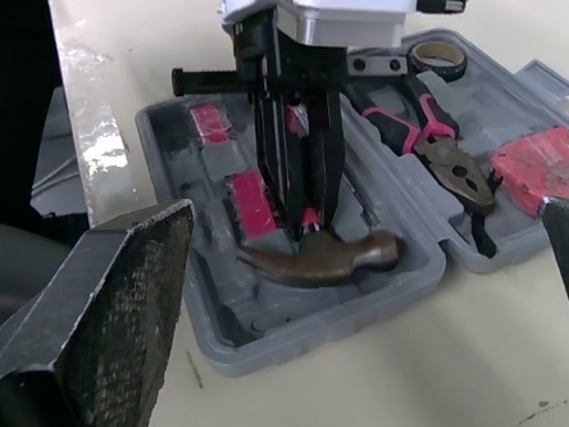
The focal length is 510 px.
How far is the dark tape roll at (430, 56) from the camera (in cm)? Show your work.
True size ~ 4.1 cm
Edges: (411, 51), (465, 67)
Size in pixels = sqrt((465 - 411)**2 + (67 - 51)**2) = 56 px
Depth = focal length * true size / size in pixels = 510 * 4.1 / 56 = 37.3 cm
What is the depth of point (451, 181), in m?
0.278
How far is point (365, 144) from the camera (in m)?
0.304
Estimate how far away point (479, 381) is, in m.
0.213
